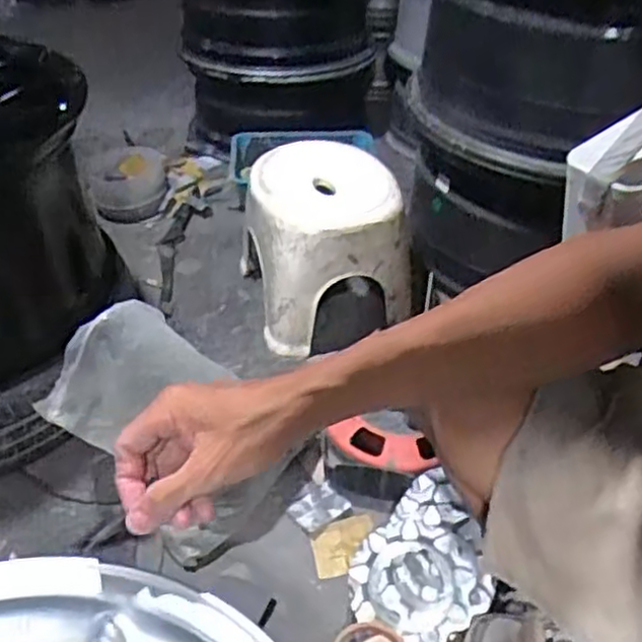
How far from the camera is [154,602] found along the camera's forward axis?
456 mm

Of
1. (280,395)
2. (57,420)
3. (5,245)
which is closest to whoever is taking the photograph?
(280,395)

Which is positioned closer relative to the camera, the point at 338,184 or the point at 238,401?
the point at 238,401

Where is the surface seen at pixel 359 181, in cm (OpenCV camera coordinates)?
(5.9, -21.5, 110.0)

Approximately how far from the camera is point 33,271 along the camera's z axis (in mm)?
980

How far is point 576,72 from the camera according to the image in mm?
959

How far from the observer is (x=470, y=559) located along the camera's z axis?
78.5 cm

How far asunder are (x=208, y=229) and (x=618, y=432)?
3.301 feet

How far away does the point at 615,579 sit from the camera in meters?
0.48

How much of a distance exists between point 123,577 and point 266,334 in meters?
0.68

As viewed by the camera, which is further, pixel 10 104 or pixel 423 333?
pixel 10 104

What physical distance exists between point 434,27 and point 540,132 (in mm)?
528

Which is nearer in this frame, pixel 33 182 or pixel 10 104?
pixel 10 104

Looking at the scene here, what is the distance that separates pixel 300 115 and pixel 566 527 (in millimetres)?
1219

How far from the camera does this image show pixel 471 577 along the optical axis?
778 millimetres

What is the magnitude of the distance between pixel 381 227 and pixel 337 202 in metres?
0.09

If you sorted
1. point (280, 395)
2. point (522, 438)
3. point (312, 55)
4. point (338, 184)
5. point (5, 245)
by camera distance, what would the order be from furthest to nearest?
1. point (312, 55)
2. point (338, 184)
3. point (5, 245)
4. point (522, 438)
5. point (280, 395)

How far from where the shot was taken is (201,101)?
1454 millimetres

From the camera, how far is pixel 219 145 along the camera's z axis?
1528mm

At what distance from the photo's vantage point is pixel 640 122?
71.5 cm

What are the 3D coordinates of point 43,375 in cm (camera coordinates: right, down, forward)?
(-34.4, 6.8, 88.2)

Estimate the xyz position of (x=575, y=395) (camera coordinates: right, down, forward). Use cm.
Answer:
(17.7, 5.2, 49.3)

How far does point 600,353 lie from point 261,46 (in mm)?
1086
